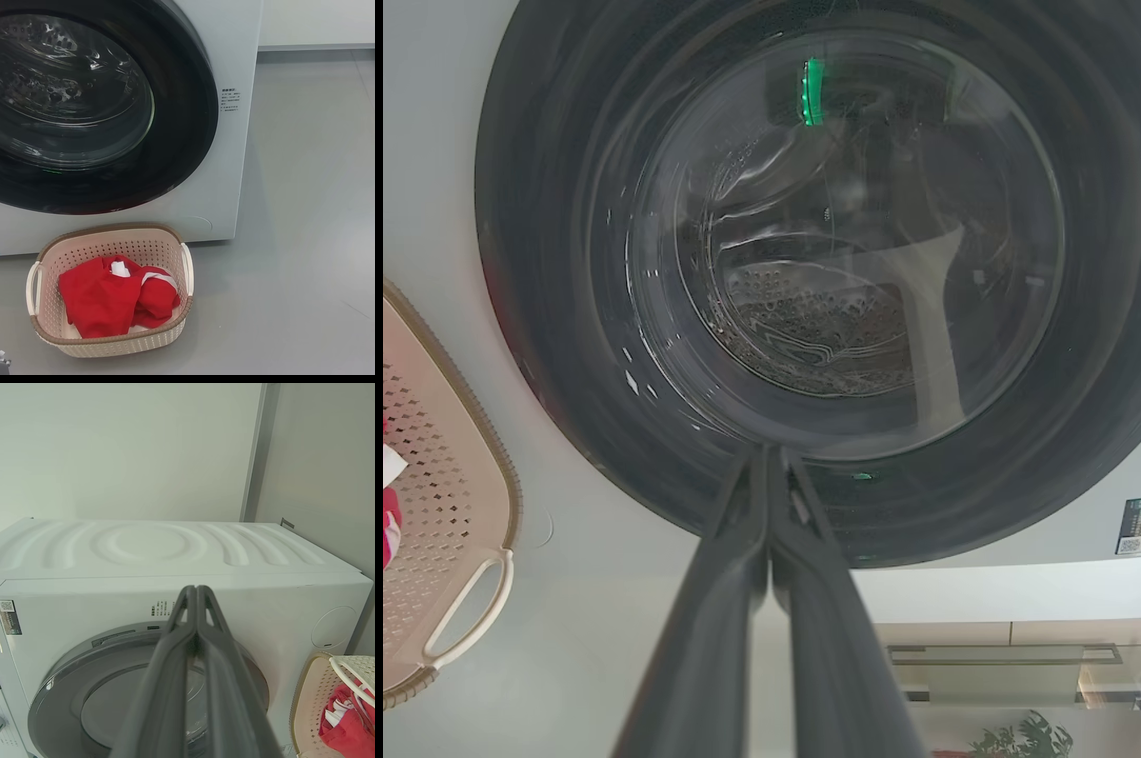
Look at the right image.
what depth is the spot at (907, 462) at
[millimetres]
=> I'd say 391 millimetres.
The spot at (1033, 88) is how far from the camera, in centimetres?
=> Somewhere near 27.6 centimetres.
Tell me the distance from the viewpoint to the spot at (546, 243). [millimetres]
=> Close to 327 millimetres.
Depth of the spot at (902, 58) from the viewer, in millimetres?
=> The spot at (902, 58) sits about 300 millimetres away.
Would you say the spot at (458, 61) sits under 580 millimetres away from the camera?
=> yes
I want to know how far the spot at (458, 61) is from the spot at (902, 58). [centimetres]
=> 26.0 centimetres or so.
